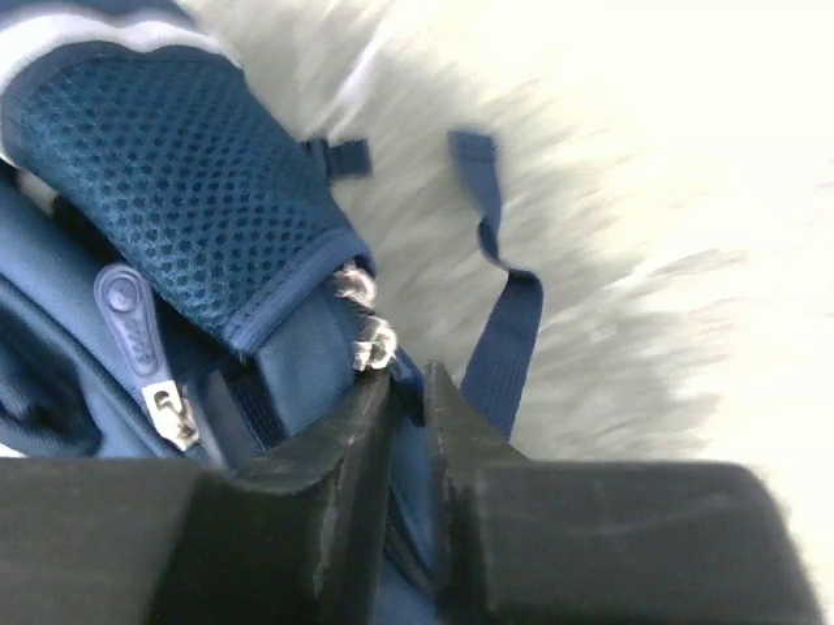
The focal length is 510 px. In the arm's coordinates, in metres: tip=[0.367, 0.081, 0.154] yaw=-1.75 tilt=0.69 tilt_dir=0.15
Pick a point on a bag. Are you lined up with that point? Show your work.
Bag: pixel (196, 257)
Spot straight below the gripper: (487, 286)
Error right in the picture ~ -0.043 m
Error up in the picture ~ 0.037 m
Picture right, in the arm's axes = (cos(yaw), sin(yaw)) = (cos(-1.75), sin(-1.75)) = (-0.178, -0.984)
Picture up, in the arm's axes = (-sin(yaw), cos(yaw)) = (0.984, -0.178)
Move = error right * picture right + error up * picture up = -0.043 * (-0.178, -0.984) + 0.037 * (0.984, -0.178) = (0.044, 0.036) m
Goal = tip + move = (0.367, 0.081) + (0.044, 0.036) = (0.411, 0.117) m
Distance to move = sqrt(0.044**2 + 0.036**2) = 0.057 m
Lined up (within 0.02 m)? 0.057 >= 0.02, so no
